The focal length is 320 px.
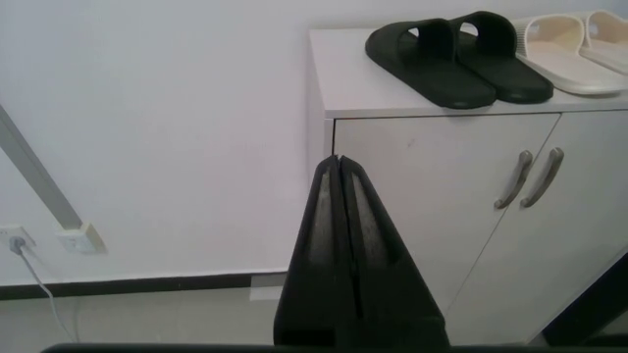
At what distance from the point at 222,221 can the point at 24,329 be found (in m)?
0.688

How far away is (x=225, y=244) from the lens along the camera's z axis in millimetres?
911

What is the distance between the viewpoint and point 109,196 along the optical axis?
2.509 feet

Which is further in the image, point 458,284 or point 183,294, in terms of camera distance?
point 183,294

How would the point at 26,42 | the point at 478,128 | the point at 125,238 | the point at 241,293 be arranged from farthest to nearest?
the point at 241,293
the point at 125,238
the point at 26,42
the point at 478,128

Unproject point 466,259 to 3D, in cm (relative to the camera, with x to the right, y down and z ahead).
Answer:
(27.6, 14.0, 55.6)

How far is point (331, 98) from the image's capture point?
1.156 feet

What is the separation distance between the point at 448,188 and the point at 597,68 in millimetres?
236

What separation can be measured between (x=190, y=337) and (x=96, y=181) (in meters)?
0.491

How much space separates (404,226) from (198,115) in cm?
45.6

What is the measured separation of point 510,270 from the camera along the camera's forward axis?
0.595 m

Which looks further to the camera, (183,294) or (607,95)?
(183,294)

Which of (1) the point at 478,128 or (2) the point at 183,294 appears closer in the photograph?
(1) the point at 478,128

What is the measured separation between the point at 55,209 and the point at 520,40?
3.227 ft

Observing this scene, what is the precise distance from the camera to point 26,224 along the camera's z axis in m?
0.796

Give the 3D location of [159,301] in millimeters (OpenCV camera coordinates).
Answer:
(-472, 383, 998)

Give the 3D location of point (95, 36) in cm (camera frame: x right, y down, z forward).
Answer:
(-36.8, -24.6, 54.7)

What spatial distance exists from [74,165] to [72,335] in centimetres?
55.6

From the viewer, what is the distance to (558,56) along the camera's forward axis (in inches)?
16.76

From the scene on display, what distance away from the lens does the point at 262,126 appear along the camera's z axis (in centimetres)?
67.9

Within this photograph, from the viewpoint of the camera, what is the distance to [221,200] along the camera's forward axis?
0.801 m

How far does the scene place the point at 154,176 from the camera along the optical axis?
739 mm

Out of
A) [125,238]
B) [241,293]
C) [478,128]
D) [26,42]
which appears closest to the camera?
[478,128]
